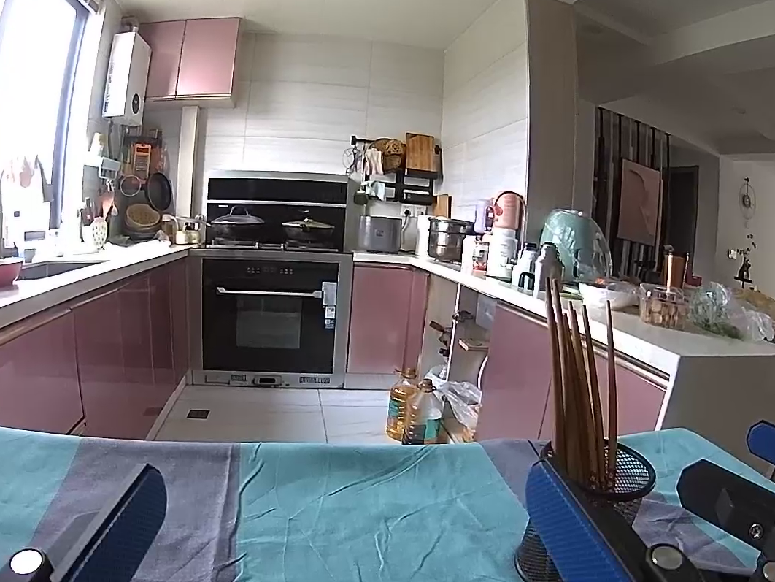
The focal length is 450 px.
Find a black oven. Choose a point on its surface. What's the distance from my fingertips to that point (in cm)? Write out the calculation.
Where the fingertips would meet: pixel (343, 454), depth ≈ 13.1 cm
Black oven: pixel (272, 321), depth ≈ 236.2 cm
Forward = object depth − fingertip depth = 236.2 − 13.1 = 223.1 cm
Right of the fingertips ≈ -38.2 cm
Down from the fingertips ≈ -12.0 cm
Distance = √(forward² + right² + down²) = √(223.1² + (-38.2)² + (-12.0)²) = 226.7 cm
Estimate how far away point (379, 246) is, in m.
2.444
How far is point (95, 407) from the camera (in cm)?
108.7
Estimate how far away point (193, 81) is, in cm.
218.9
